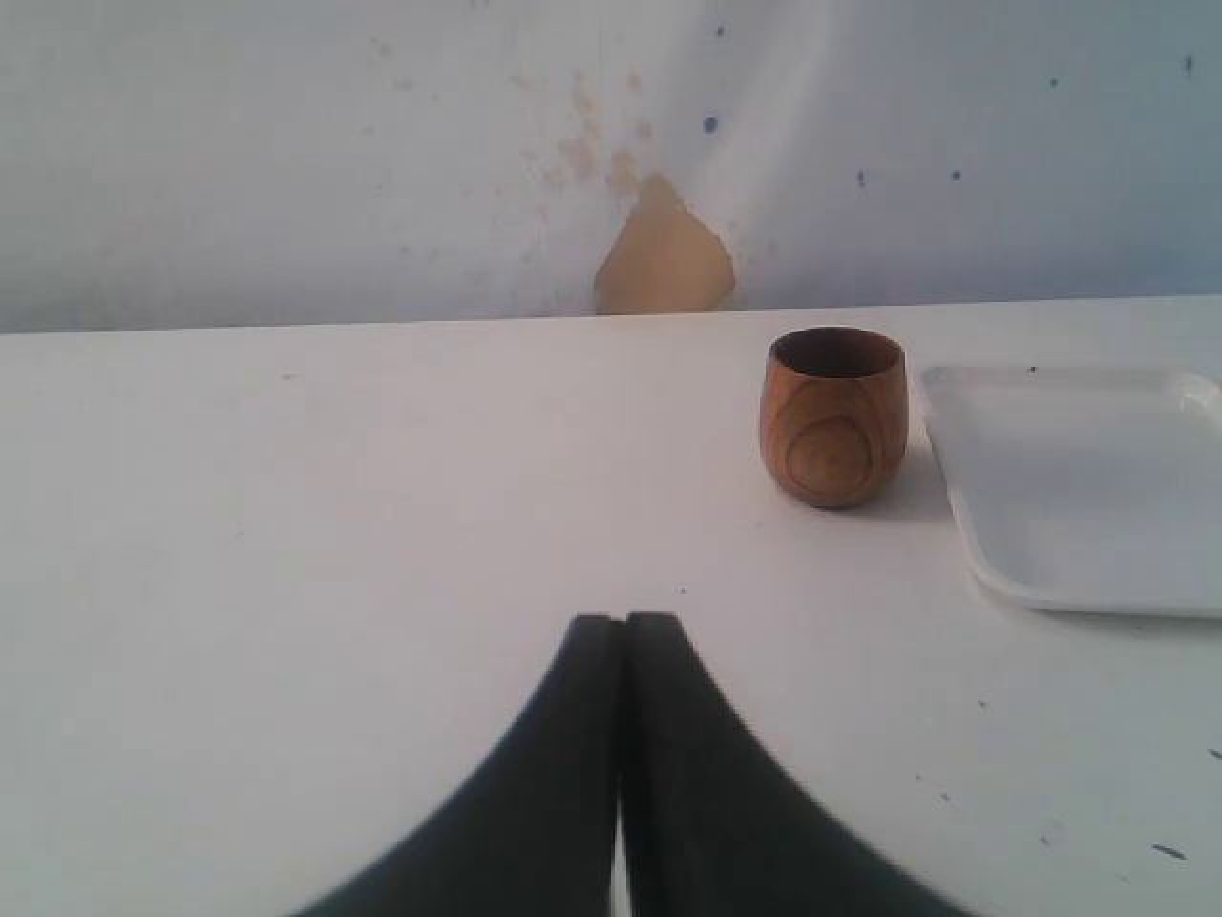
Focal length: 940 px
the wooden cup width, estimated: 61 mm.
